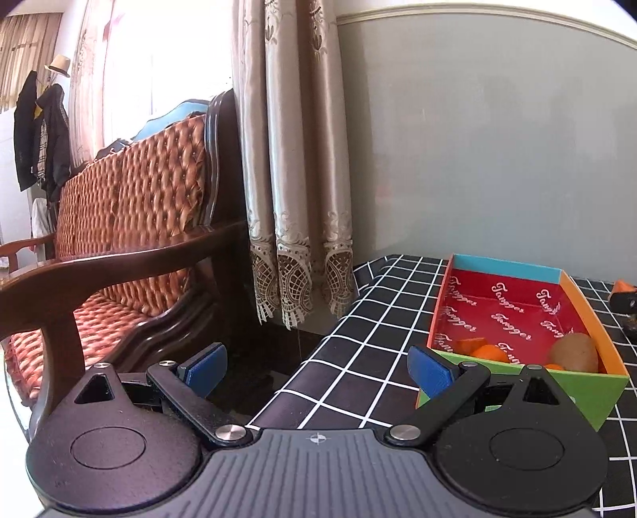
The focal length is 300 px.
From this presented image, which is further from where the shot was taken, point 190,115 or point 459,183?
point 190,115

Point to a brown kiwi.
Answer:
(575, 352)

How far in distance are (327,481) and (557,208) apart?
0.633 metres

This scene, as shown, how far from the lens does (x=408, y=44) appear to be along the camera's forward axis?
1.521 ft

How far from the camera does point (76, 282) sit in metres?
0.311

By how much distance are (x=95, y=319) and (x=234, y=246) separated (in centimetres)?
49.3

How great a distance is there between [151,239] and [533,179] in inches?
35.47

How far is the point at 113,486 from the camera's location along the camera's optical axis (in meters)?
0.034

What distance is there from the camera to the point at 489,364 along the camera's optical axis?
0.161 metres

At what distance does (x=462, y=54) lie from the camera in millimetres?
422

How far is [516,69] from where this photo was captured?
0.380 metres

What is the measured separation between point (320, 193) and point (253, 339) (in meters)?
0.371

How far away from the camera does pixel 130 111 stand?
3.519ft

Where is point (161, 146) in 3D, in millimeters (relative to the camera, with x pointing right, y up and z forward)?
(-433, 349, 676)

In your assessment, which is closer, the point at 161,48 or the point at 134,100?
the point at 161,48

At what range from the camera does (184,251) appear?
495 mm

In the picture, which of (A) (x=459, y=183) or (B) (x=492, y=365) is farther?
(A) (x=459, y=183)

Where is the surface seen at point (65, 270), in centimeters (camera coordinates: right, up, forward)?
(-34.3, 0.5, 29.4)
